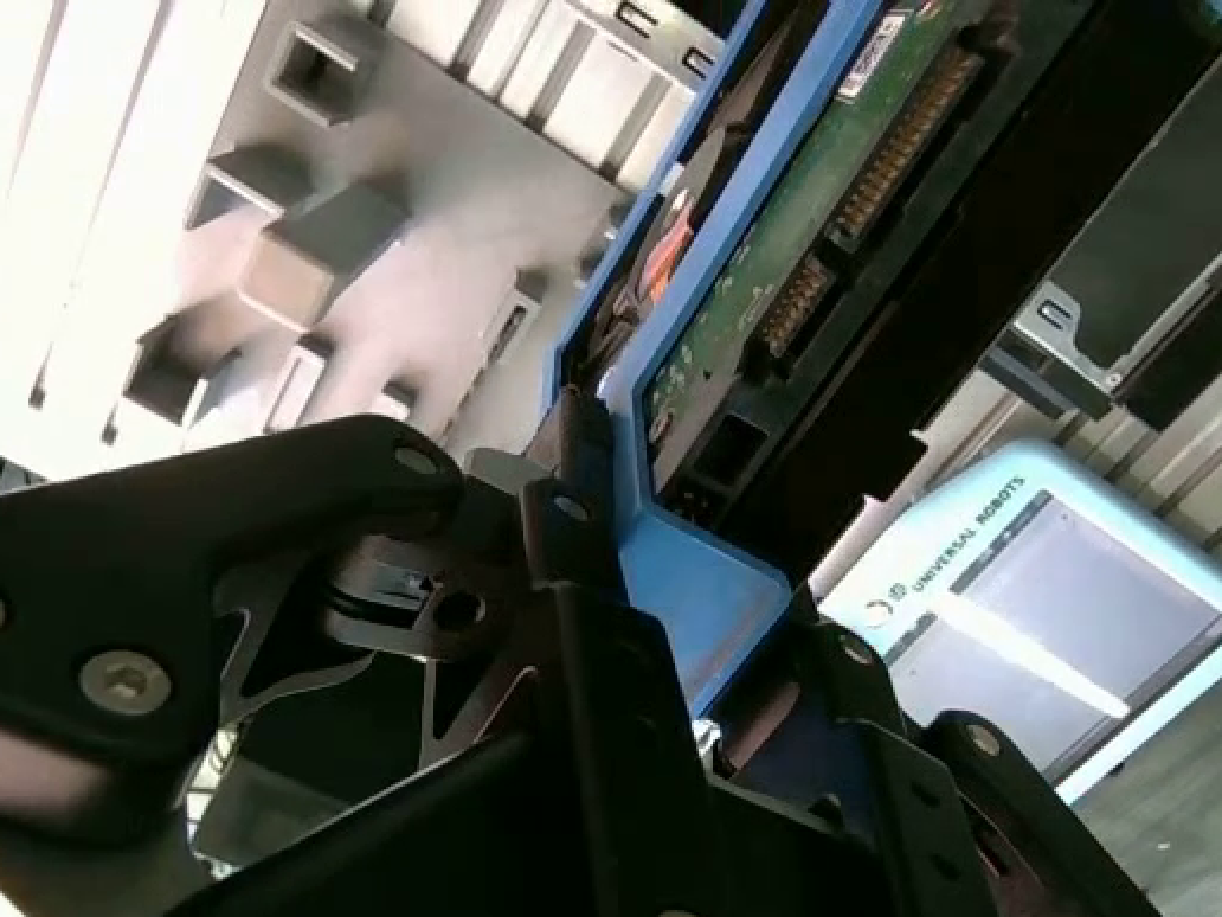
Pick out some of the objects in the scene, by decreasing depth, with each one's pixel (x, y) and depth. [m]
- gray metal block: [396, 401]; 0.475 m
- gray metal block: [159, 382]; 0.468 m
- gray metal block: [309, 358]; 0.464 m
- gray metal block: [519, 309]; 0.443 m
- gray metal plate: [491, 200]; 0.436 m
- gray metal block: [271, 178]; 0.414 m
- gray metal block: [320, 72]; 0.396 m
- gray metal block: [297, 266]; 0.317 m

